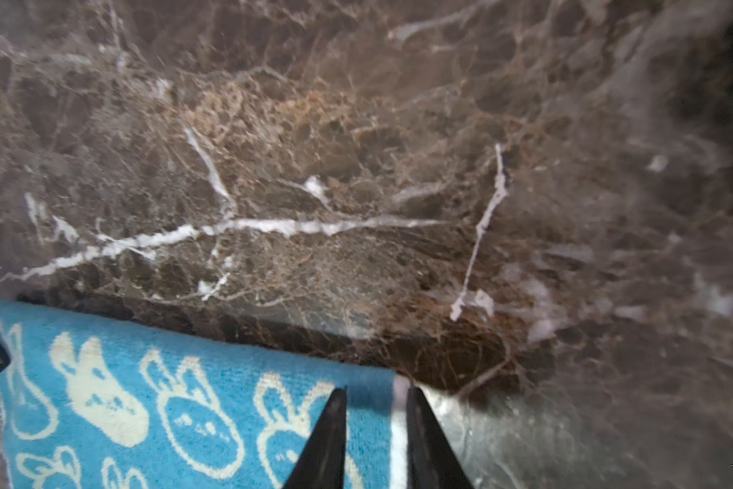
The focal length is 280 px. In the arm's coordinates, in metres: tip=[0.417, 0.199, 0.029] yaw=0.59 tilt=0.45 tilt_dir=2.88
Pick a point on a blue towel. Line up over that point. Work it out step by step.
Blue towel: at (138, 409)
Going straight down, the gripper lands at: (377, 393)
Error right in the picture ≈ -0.127 m
Error up in the picture ≈ -0.034 m
Picture right, in the arm's axes = (cos(yaw), sin(yaw)) = (cos(0.59), sin(0.59)) = (0.831, 0.556)
Picture up, in the arm's axes = (-sin(yaw), cos(yaw)) = (-0.556, 0.831)
Move = error right * picture right + error up * picture up = -0.127 * (0.831, 0.556) + (-0.034) * (-0.556, 0.831) = (-0.087, -0.099) m
Goal = tip + move = (0.417, 0.199) + (-0.087, -0.099) = (0.330, 0.100) m
Distance to move = sqrt((-0.087)^2 + (-0.099)^2) = 0.132 m
Lined up before the move (within 0.02 m)? 0.132 >= 0.02, so no
